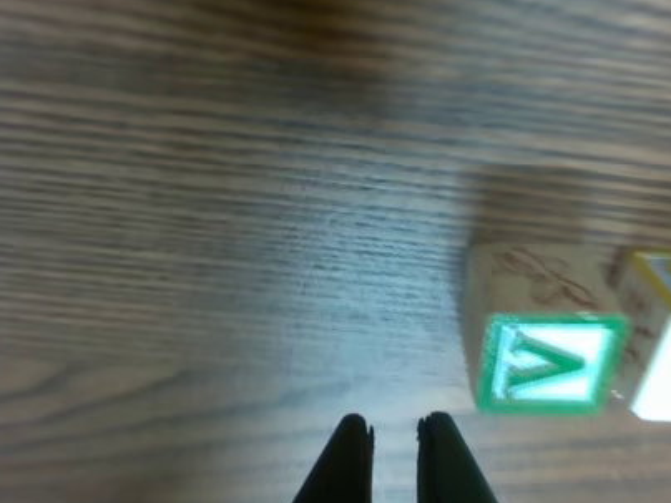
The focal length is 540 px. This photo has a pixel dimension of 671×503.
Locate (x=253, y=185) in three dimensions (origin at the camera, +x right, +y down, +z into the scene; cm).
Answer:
(-1.9, -1.6, 13.2)

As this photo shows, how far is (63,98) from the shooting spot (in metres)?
0.124

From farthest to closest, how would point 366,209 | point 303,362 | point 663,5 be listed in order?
point 303,362
point 366,209
point 663,5

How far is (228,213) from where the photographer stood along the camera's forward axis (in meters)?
0.136

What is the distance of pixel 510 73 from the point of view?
11.3cm

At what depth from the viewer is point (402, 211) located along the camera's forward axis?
0.435 feet

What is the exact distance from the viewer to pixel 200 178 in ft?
0.433

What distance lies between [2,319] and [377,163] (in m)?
0.115

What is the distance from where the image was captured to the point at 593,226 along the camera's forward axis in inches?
5.13

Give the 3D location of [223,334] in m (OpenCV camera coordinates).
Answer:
(-0.031, 0.024, 0.157)

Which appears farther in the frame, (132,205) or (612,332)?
(132,205)

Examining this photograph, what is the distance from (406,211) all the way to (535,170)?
0.106 feet

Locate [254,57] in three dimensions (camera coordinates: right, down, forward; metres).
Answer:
(-0.017, -0.041, 0.116)

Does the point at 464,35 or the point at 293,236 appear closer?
the point at 464,35

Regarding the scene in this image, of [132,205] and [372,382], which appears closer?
[132,205]

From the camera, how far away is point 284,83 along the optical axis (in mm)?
118

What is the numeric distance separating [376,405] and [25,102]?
0.402 ft

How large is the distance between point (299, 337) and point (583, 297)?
0.078m

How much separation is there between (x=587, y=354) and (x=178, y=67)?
0.354ft

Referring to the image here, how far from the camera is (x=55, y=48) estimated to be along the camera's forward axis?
119 mm

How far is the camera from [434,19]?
4.28 inches

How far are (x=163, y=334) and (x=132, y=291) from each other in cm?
1.6

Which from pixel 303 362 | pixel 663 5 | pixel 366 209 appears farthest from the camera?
pixel 303 362
